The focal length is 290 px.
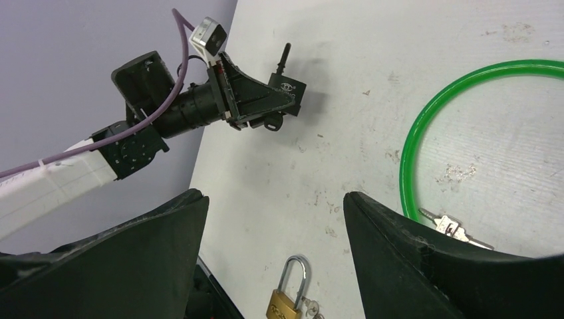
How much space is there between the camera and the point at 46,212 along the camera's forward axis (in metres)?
0.36

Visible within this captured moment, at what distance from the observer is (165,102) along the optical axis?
0.39 metres

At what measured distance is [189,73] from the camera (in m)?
0.72

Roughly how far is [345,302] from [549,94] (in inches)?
11.90

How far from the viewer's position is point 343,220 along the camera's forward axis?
38.3 centimetres

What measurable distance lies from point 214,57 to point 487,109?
13.09 inches

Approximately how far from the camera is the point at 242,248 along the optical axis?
54.4cm

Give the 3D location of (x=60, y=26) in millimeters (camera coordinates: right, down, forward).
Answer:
(-424, -255, 551)

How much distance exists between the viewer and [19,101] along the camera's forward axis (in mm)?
547

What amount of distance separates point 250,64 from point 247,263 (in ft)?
1.32

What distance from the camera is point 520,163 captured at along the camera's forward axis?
0.25m

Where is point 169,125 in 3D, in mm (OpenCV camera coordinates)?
(-157, -48, 410)

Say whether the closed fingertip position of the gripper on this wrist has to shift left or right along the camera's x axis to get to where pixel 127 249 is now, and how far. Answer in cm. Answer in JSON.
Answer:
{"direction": "left", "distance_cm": 3.6}

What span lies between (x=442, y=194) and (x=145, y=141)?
0.37 meters

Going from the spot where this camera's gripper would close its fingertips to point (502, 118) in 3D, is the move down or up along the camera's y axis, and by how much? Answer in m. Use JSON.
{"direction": "up", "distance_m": 0.056}

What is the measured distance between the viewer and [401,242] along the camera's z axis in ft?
0.27

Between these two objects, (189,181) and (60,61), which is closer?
(60,61)

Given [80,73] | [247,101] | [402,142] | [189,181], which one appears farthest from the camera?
[189,181]

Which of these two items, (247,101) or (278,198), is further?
(278,198)

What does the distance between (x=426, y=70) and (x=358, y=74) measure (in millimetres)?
94

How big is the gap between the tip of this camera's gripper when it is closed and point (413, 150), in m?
0.23

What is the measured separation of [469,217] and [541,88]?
0.13m

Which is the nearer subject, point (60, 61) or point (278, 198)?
point (278, 198)

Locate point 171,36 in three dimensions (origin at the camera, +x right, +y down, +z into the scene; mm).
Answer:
(-253, -286, 672)

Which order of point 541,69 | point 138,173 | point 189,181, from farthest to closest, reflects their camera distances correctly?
point 189,181, point 138,173, point 541,69

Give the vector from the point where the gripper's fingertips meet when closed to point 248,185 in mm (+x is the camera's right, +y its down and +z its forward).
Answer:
(-58, 32, 408)

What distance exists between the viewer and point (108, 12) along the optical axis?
0.59 meters
